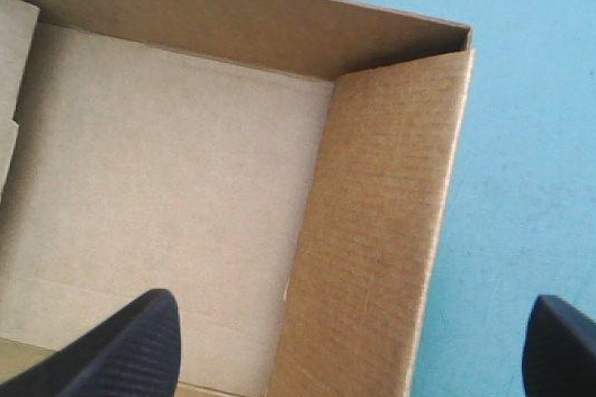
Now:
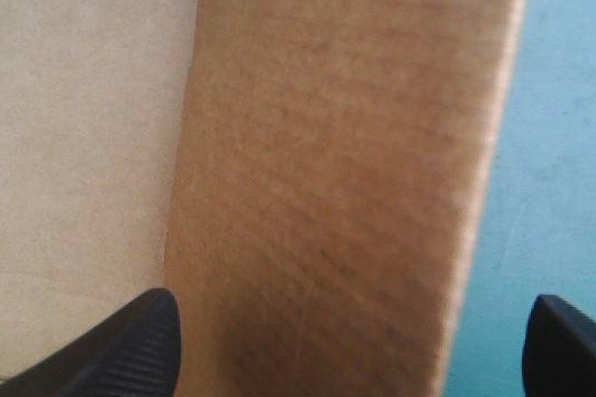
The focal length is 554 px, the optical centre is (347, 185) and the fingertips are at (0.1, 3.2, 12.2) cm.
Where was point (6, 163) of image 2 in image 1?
[194, 244]
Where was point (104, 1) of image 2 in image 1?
[260, 156]
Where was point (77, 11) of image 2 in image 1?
[245, 162]
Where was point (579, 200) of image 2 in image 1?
[534, 279]
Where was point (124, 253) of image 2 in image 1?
[253, 300]
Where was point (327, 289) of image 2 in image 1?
[379, 276]
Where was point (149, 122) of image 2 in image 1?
[277, 223]
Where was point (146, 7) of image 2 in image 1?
[282, 159]
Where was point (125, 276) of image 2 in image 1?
[252, 315]
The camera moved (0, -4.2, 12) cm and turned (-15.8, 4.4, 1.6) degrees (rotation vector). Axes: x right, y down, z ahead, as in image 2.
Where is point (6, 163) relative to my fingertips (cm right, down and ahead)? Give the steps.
In image 1: (194, 244)
Lens distortion: small
With the camera's turn undone = (194, 244) rotated by (15.8, -4.4, -1.6) degrees = (145, 95)
Parallax in x = 145 − 6 = 139 px
Pixels from centre = 145 − 347 = -202 px
Depth = (focal length × move right − pixels from centre × move ahead) / parallax = (554 × 0 − (-202) × 12) / 139 = (0 − (-2424)) / 139 = 2424 / 139 = 17.4 cm
Right of the camera = (x − centre x) × depth / focal length = (6 − 347) × 17.4 / 554 = -10.7 cm
Down from the camera = (y − centre y) × depth / focal length = (163 − 185) × 17.4 / 554 = -0.7 cm
From the fingertips = (right, down, depth) − fingertips = (-10.7, -0.7, 17.4) − (0.1, 3.2, 12.2) = (-10.8, -3.9, 5.2) cm
Between the fingers? no
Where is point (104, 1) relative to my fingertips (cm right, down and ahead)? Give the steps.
In image 1: (260, 156)
Lens distortion: small
With the camera's turn undone = (260, 156) rotated by (15.8, -4.4, -1.6) degrees = (206, -2)
Parallax in x = 206 − 104 = 102 px
Pixels from centre = 206 − 347 = -141 px
Depth = (focal length × move right − pixels from centre × move ahead) / parallax = (554 × 0 − (-141) × 12) / 102 = (0 − (-1692)) / 102 = 1692 / 102 = 16.6 cm
Right of the camera = (x − centre x) × depth / focal length = (104 − 347) × 16.6 / 554 = -7.3 cm
Down from the camera = (y − centre y) × depth / focal length = (1 − 185) × 16.6 / 554 = -5.5 cm
From the fingertips = (right, down, depth) − fingertips = (-7.3, -5.5, 16.6) − (0.1, 3.2, 12.2) = (-7.4, -8.7, 4.4) cm
Between the fingers? no
